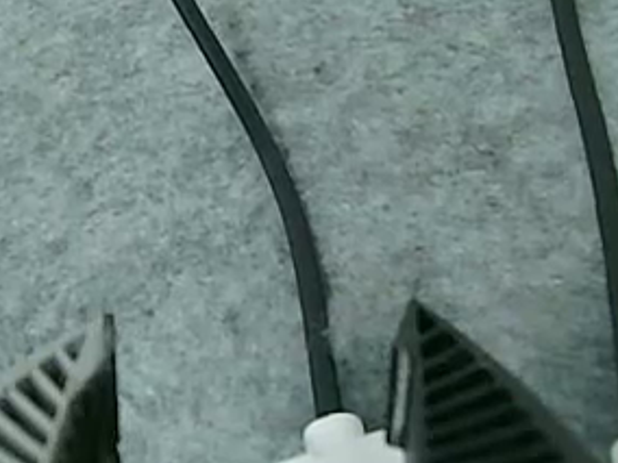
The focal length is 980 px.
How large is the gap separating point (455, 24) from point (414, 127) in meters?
0.03

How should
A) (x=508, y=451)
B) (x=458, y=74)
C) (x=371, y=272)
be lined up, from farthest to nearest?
1. (x=458, y=74)
2. (x=371, y=272)
3. (x=508, y=451)

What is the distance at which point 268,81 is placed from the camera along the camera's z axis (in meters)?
0.26

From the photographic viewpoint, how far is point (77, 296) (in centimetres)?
23.6

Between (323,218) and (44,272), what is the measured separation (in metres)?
0.07

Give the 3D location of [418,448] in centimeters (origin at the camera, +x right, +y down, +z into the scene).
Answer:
(1.1, 2.2, 10.3)

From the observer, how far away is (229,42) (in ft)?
0.90

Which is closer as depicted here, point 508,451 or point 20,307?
point 508,451

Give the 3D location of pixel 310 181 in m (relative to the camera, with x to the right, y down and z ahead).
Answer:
(0.000, -0.012, 0.237)

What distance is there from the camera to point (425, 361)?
118 mm

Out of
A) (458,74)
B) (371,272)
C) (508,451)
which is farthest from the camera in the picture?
(458,74)

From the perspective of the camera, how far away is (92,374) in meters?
0.11

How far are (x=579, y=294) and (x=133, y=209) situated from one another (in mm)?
109

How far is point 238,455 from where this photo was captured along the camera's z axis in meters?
0.20

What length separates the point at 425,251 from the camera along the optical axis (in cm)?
21.8

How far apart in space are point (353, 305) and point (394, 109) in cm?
5.5

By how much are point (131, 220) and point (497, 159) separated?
0.09 meters

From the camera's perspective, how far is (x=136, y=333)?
0.739 ft

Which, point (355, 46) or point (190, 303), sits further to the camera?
point (355, 46)

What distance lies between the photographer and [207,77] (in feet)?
0.87

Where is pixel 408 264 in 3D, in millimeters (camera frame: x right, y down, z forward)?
(21, 7, 218)

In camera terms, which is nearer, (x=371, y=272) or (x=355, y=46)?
(x=371, y=272)

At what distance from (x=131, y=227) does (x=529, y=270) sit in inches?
3.80
